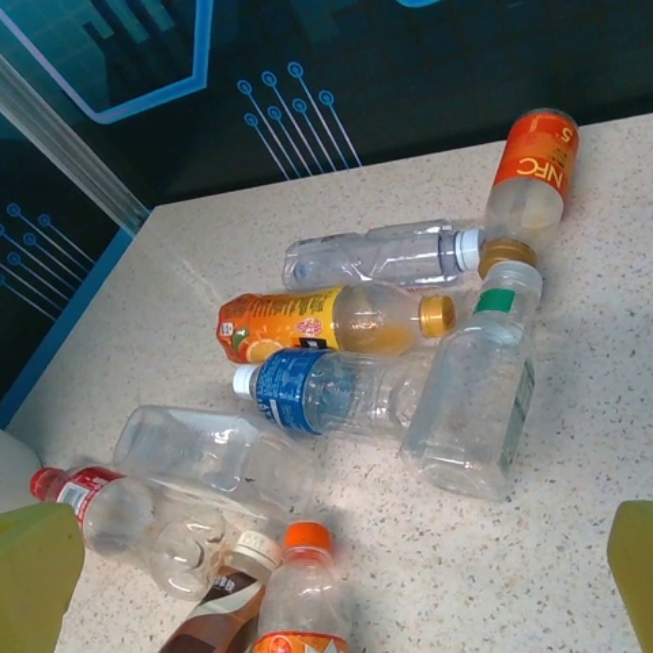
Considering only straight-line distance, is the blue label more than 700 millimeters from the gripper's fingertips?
nope
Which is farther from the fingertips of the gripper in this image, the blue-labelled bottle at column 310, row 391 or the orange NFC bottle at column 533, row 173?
the orange NFC bottle
